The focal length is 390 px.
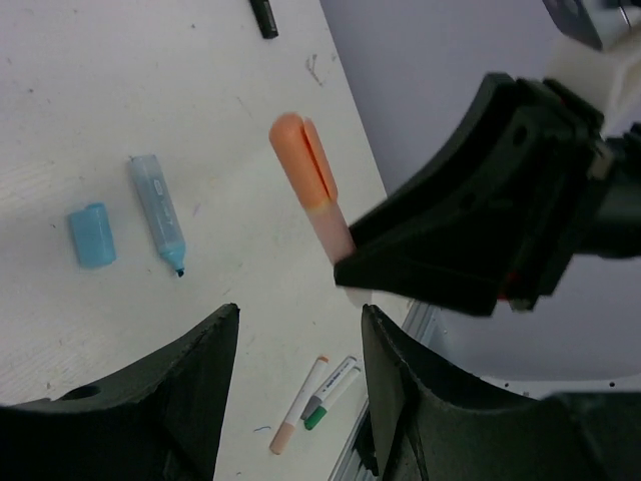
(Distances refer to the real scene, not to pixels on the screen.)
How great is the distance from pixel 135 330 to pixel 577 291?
708 mm

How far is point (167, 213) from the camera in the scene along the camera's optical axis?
31.8 centimetres

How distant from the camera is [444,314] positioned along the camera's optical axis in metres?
0.842

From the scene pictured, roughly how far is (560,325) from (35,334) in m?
0.801

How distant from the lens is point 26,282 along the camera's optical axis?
245mm

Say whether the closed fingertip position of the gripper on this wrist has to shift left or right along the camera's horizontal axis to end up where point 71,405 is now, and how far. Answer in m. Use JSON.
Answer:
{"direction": "left", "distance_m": 0.032}

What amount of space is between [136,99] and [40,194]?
0.114m

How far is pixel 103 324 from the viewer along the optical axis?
0.281 metres

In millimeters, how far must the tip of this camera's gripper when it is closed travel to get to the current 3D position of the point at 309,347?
339

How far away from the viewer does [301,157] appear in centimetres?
16.2

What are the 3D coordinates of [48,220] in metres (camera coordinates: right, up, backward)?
(-0.187, 0.015, -0.259)

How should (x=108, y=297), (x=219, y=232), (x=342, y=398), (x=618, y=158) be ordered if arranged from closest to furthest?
(x=618, y=158) < (x=108, y=297) < (x=219, y=232) < (x=342, y=398)

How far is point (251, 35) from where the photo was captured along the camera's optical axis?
0.454m

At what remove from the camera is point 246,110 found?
1.417 feet

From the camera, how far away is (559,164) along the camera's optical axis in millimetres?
145

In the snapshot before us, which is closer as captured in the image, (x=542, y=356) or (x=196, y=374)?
(x=196, y=374)

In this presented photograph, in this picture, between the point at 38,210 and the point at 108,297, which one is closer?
the point at 38,210

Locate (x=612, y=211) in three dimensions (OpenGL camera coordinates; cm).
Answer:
(12.1, 1.3, -16.4)

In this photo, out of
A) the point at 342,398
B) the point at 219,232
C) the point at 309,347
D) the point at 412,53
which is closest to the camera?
the point at 219,232

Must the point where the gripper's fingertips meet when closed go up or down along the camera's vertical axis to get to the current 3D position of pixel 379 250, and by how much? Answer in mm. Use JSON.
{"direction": "up", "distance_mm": 21}

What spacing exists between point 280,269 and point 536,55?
463mm

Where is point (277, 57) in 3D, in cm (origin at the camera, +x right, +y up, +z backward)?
(-6.2, 23.4, -48.9)

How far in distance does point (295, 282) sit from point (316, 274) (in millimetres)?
45

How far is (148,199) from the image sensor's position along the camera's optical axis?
1.023ft

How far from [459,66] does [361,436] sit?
557 millimetres

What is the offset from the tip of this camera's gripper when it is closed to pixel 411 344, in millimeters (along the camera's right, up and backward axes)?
(30, -2, 45)

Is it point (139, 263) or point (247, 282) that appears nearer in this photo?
point (139, 263)
